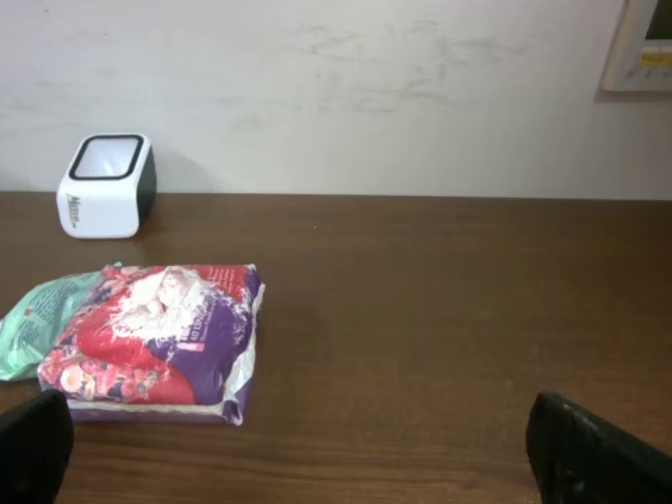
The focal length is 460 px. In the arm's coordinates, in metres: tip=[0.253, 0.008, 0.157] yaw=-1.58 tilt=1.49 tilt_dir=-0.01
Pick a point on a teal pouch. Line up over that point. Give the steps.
Teal pouch: pixel (7, 357)
Where the gripper would land: below the image
Error right in the image ≈ -0.193 m
Error up in the image ≈ 0.157 m
Image right, in the arm's axes = (cos(yaw), sin(yaw)) = (cos(-1.58), sin(-1.58)) = (-0.009, -1.000)
Image up, in the arm's axes = (-sin(yaw), cos(yaw)) = (1.000, -0.009)
Move = error right × image right + error up × image up = -0.193 × (-0.009, -1.000) + 0.157 × (1.000, -0.009) = (0.159, 0.192) m
Goal = tip + move = (0.253, 0.008) + (0.159, 0.192) = (0.412, 0.200) m
Distance to move = √(0.159² + 0.192²) = 0.249 m
Lined up already (within 0.02 m)? 0.249 ≥ 0.02, so no
